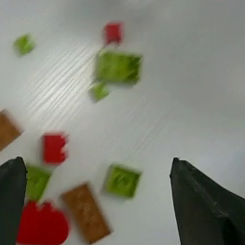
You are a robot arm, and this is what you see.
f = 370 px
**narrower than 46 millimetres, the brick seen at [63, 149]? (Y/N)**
Y

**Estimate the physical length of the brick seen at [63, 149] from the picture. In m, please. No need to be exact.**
~0.03 metres

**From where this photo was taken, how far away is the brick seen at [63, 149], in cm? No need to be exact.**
~40 centimetres

